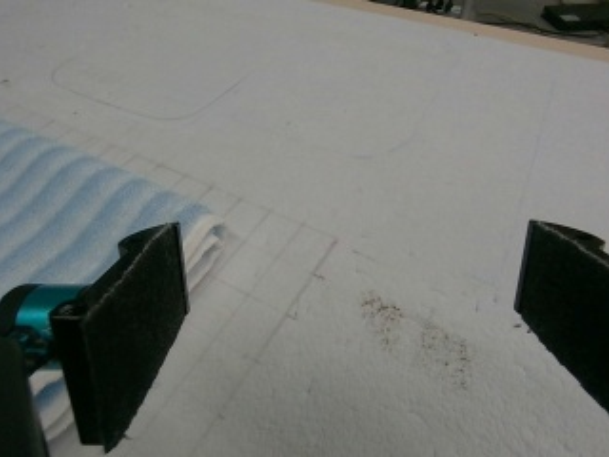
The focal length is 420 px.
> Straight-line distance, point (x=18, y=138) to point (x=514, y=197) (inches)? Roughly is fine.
Roughly 12 inches.
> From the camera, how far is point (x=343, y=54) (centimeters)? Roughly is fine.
Roughly 33 centimeters.
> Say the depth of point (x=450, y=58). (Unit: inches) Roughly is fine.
Roughly 13 inches.
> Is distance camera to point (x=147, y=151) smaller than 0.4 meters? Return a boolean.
True
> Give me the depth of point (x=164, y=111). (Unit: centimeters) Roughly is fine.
Roughly 28 centimeters.
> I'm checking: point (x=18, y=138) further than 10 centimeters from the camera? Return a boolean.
True
